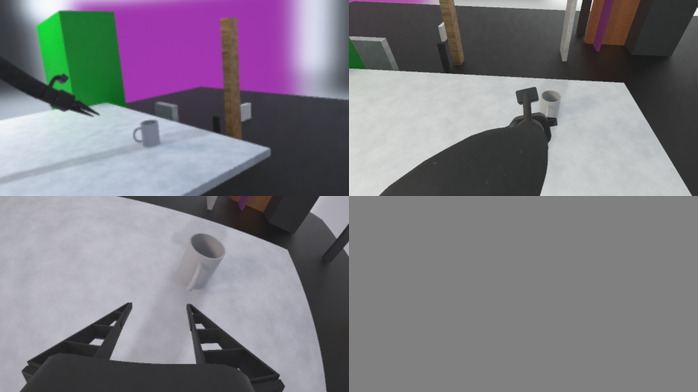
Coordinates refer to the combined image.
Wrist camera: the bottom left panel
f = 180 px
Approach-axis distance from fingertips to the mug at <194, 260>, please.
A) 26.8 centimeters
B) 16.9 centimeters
B)
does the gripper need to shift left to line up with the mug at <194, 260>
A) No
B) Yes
A)
